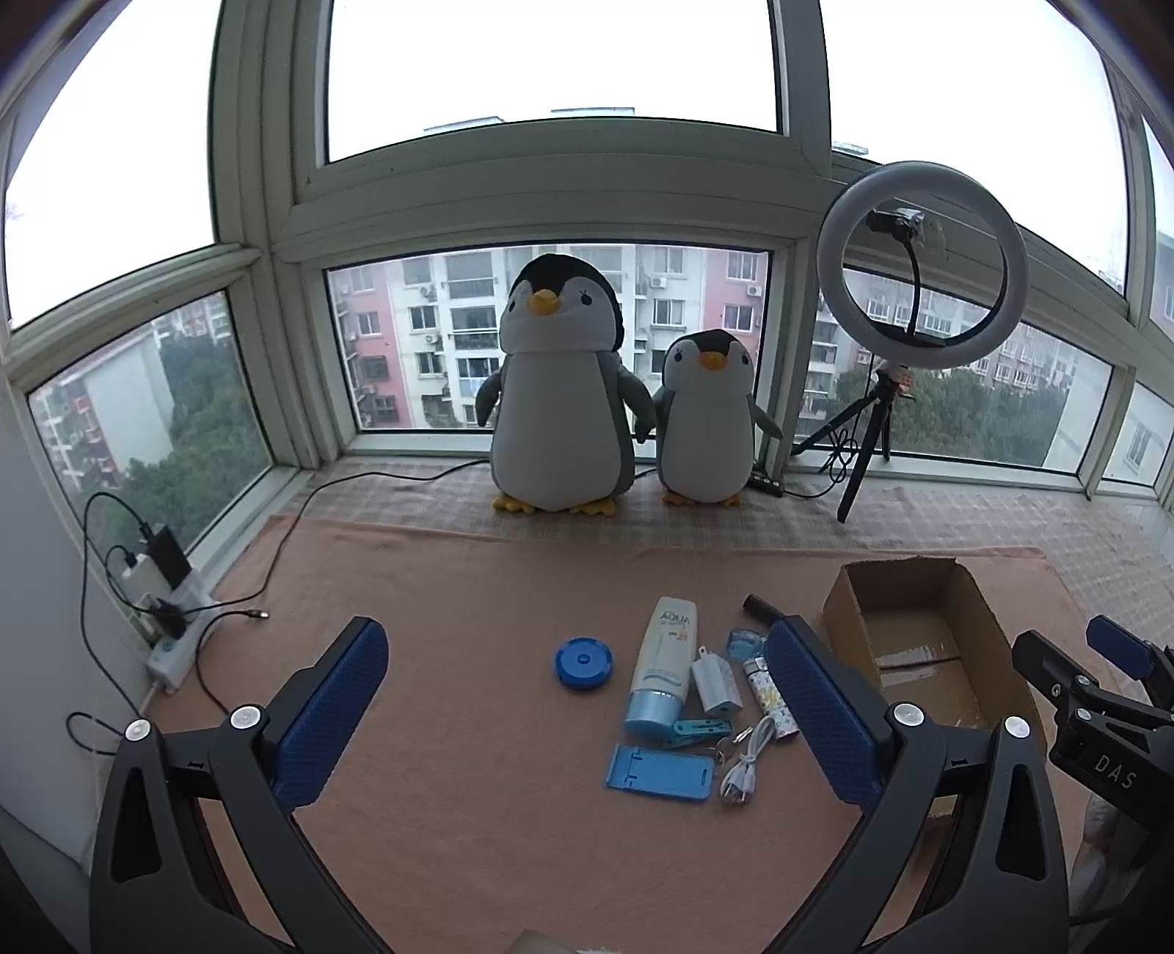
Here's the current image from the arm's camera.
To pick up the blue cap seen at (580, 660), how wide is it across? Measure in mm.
Approximately 48mm.

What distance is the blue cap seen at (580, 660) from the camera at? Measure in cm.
Approximately 36.2cm.

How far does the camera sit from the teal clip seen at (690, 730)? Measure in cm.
Approximately 29.0cm.

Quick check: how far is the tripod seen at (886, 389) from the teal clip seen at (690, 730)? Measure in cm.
Approximately 46.5cm.

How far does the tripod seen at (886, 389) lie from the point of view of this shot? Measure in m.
Approximately 0.465m.

